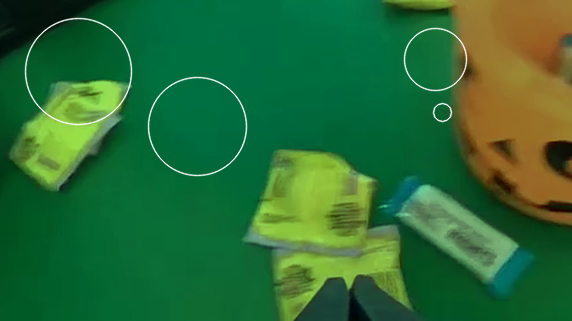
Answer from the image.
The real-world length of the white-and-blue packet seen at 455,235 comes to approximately 9.4 centimetres.
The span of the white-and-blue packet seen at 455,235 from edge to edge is 3.2 centimetres.
